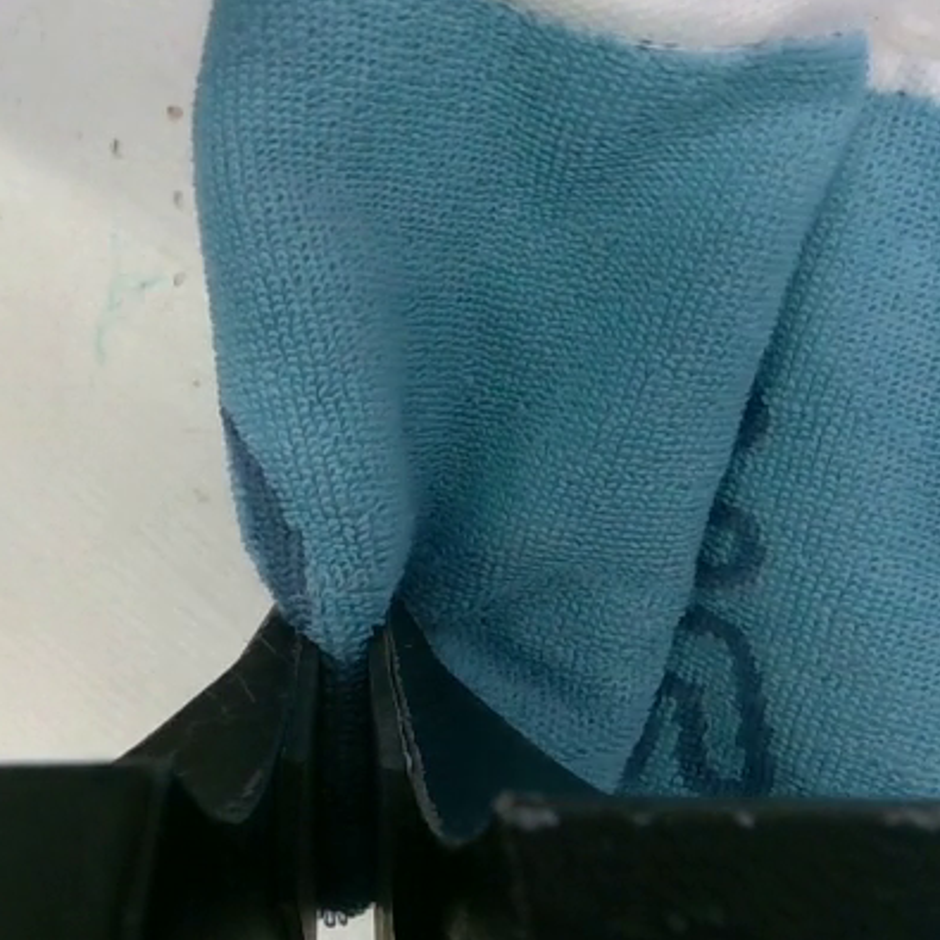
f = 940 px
L/R of the blue towel seen at x=655, y=358 w.r.t. gripper - Right
jaw tips to the blue towel seen at x=655, y=358 forward along the tool axis - 1.5 cm
